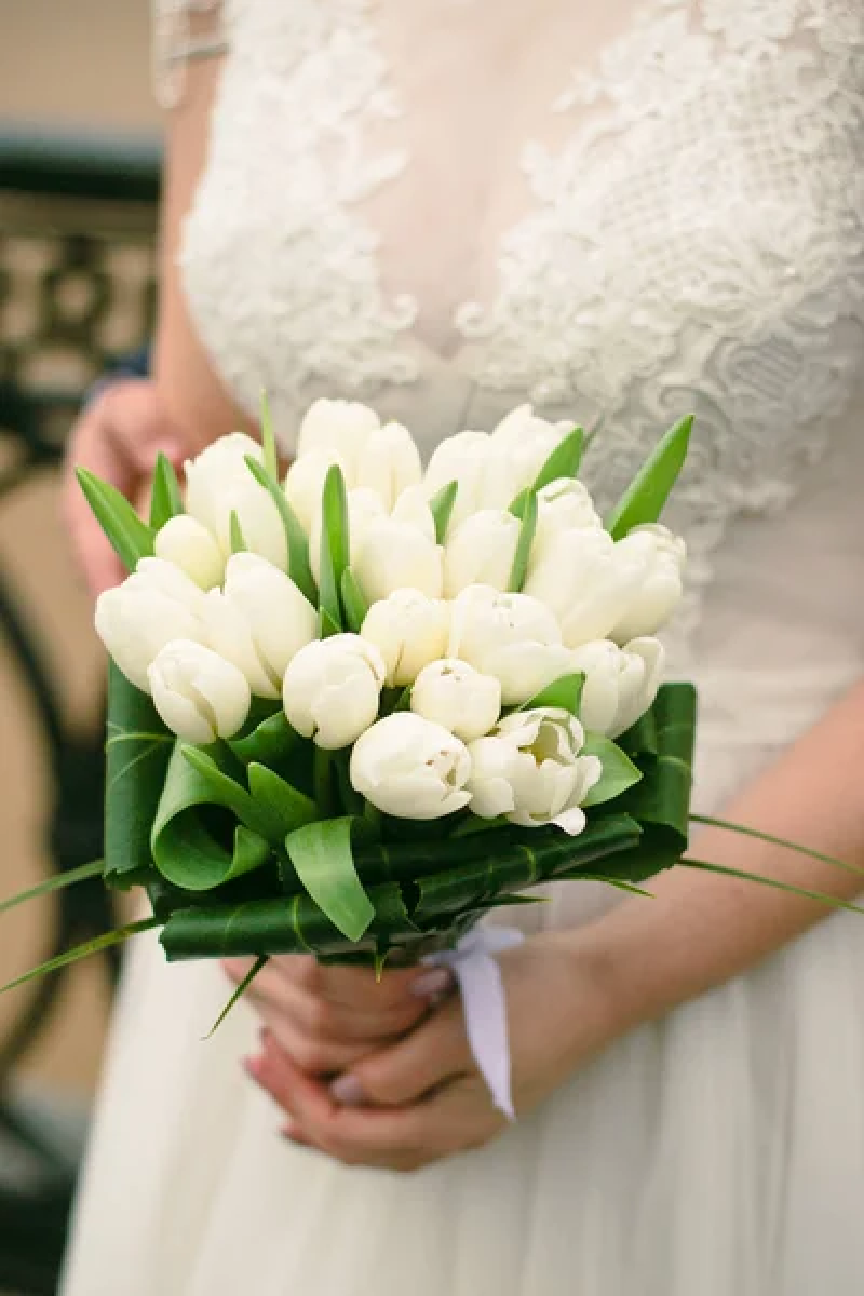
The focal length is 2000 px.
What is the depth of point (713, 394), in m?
0.998
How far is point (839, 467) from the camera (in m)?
1.028
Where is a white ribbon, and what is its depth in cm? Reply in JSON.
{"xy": [484, 1003], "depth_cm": 95.0}
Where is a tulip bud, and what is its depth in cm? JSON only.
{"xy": [260, 621], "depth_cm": 77.5}
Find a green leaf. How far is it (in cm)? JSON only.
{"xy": [284, 929], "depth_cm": 79.5}
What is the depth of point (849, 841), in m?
0.992
